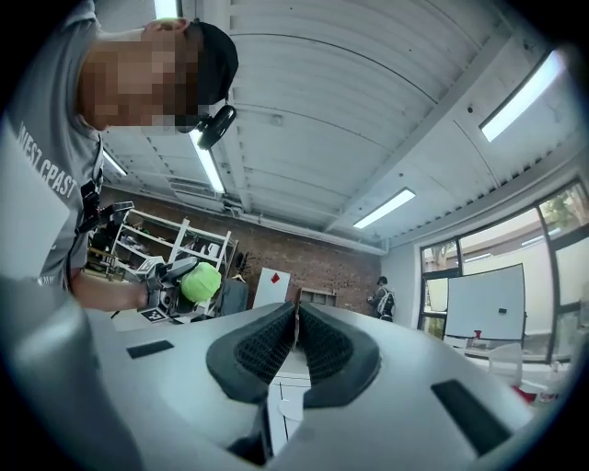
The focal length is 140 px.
3D dist the spot at pixel [317, 220] to the cabbage at [200, 282] (m): 3.2
the cabbage at [200, 282] depth estimate (m): 0.3
shallower of the spot at pixel [317, 220] and the spot at pixel [396, 140]: spot at pixel [396, 140]
the spot at pixel [311, 134] depth (from camera) (m): 1.4
the spot at pixel [193, 199] distance from lens (m): 2.8
estimated 3D distance, the spot at pixel [193, 199] to the spot at pixel [311, 134] (m): 2.9
